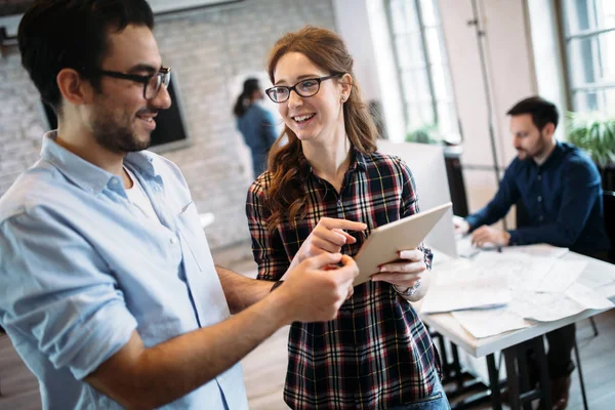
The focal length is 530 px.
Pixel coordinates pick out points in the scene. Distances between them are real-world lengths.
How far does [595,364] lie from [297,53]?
2360 millimetres

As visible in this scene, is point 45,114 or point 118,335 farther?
point 45,114

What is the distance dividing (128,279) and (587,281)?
5.45 ft

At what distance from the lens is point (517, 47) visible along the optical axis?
371 cm

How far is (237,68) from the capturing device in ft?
20.1

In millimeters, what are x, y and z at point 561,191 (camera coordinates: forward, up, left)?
(2602, 68, -1245)

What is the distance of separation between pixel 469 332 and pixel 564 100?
269 centimetres

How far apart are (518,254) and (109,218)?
1852 mm

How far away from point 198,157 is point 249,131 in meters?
0.91

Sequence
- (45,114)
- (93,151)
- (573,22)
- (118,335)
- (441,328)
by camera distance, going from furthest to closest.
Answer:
(45,114) > (573,22) > (441,328) > (93,151) > (118,335)

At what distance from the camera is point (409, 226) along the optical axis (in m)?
1.06

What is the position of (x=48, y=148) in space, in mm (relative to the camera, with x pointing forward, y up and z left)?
(906, 97, 442)

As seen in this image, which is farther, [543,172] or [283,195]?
[543,172]

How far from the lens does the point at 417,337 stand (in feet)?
4.28

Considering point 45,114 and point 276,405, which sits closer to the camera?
point 276,405

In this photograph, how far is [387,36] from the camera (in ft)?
19.5

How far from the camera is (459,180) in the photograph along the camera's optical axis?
3525mm

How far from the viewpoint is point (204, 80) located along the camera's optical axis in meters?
6.04

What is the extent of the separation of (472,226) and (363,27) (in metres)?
3.79

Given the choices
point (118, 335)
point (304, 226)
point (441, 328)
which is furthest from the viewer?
point (441, 328)

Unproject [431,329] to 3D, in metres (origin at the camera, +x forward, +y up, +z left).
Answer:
(3.71, -0.87, -0.86)

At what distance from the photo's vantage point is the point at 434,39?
513cm

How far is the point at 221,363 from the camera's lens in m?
0.83
